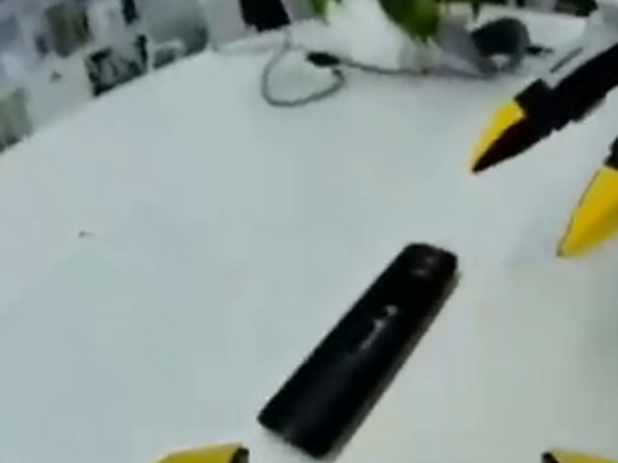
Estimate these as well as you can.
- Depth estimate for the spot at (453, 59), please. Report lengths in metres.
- About 0.559 m
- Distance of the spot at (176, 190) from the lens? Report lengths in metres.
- About 0.420 m
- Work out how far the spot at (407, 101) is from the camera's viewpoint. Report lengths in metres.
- About 0.520 m
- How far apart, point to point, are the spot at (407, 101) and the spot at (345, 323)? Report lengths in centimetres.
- About 37.7 cm
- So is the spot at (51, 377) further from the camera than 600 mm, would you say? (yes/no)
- No
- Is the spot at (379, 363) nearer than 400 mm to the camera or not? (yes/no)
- Yes
